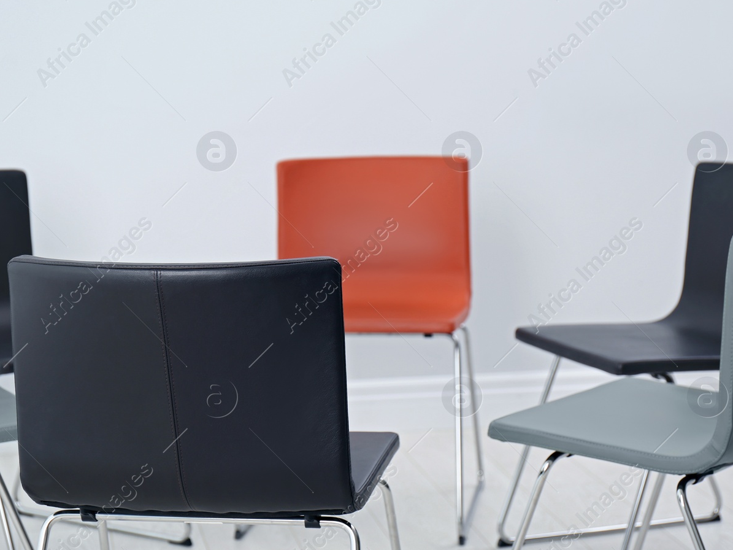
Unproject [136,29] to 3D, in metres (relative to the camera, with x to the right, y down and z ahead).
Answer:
(-0.71, -0.76, 2.69)

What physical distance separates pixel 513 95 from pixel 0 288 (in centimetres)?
171

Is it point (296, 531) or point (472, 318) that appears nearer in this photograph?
point (296, 531)

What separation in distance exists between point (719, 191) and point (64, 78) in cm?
193

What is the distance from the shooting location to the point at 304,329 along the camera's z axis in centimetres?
113

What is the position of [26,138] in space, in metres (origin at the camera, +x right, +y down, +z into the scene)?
(-1.05, -0.42, 2.68)

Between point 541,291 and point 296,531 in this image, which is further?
point 541,291

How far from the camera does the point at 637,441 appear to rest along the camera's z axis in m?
1.54

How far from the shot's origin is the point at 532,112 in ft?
9.66

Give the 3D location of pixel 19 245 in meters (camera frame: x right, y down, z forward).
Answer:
(-0.98, -0.08, 2.46)

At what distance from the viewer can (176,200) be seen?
9.16ft

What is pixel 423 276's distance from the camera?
104 inches

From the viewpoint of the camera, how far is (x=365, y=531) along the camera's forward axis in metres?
2.21

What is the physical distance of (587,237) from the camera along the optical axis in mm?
3044

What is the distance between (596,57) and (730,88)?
50 cm

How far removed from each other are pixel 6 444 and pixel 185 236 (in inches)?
36.5

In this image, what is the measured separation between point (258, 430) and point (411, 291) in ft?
4.81

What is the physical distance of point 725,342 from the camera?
4.54ft

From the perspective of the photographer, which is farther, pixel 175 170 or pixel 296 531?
pixel 175 170

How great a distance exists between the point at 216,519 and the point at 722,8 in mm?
2575

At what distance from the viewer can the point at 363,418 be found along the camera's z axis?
3.01 meters
